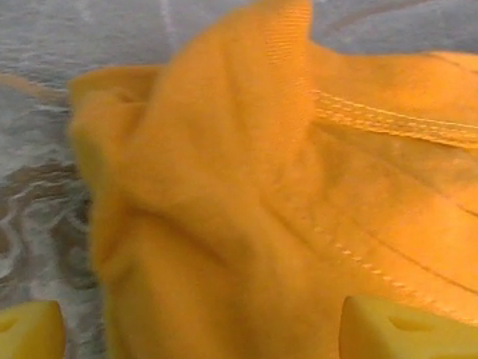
Current distance from fingertips to the shirt located at 293,251? Measure in inches. Just the number.

0.9

